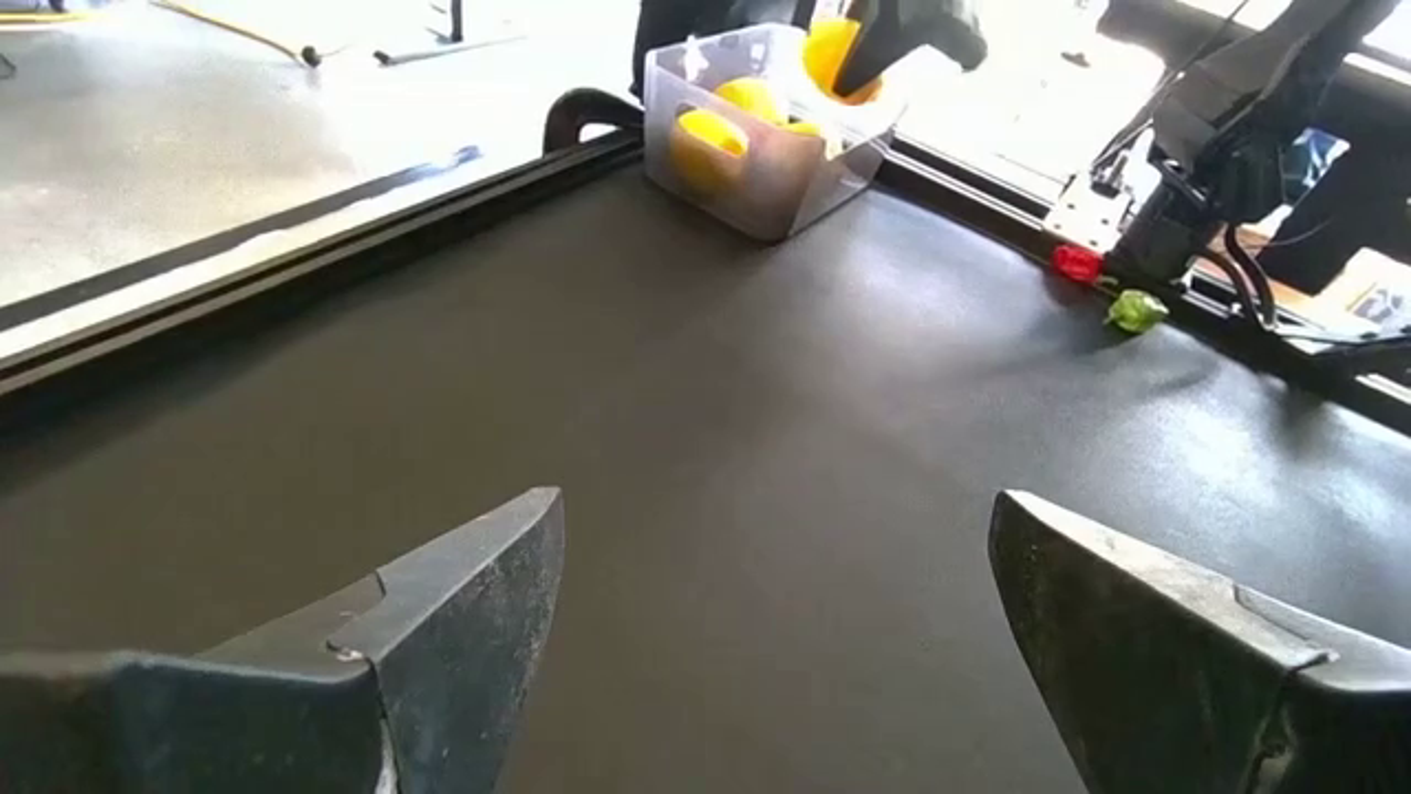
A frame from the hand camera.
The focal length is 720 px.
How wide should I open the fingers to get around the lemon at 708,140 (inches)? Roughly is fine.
It measures about 2 in.
